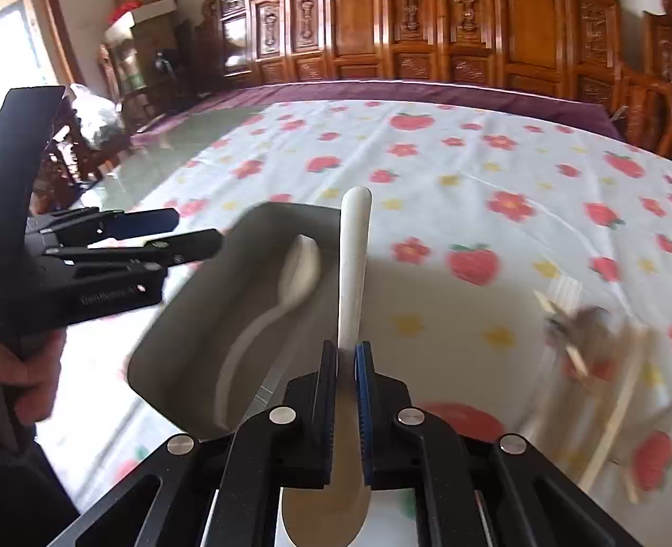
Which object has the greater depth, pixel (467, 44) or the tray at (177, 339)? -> pixel (467, 44)
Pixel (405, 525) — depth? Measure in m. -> roughly 0.150 m
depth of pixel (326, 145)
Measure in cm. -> roughly 49.8 cm
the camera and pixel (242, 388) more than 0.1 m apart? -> yes
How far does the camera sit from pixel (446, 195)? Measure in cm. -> roughly 35.5 cm
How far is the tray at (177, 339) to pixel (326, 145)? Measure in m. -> roughly 0.378 m
